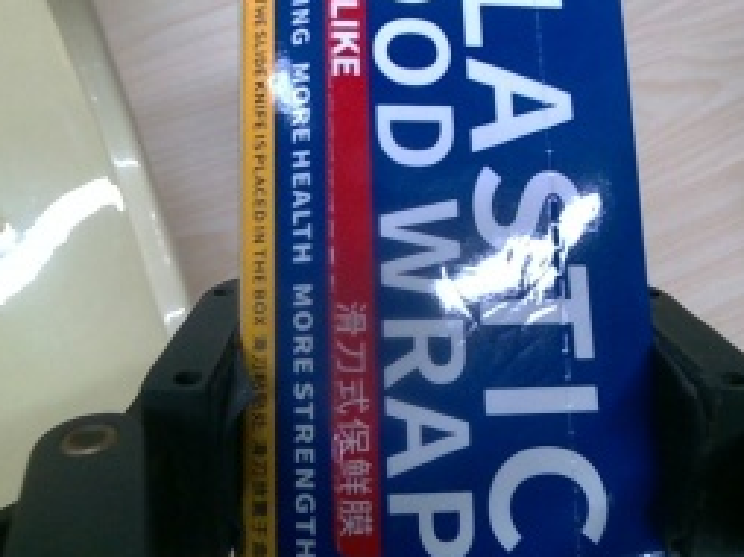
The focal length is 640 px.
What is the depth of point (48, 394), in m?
0.317
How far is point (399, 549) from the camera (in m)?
0.079
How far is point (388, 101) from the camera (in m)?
0.090
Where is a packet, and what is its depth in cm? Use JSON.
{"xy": [446, 297], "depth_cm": 8.5}
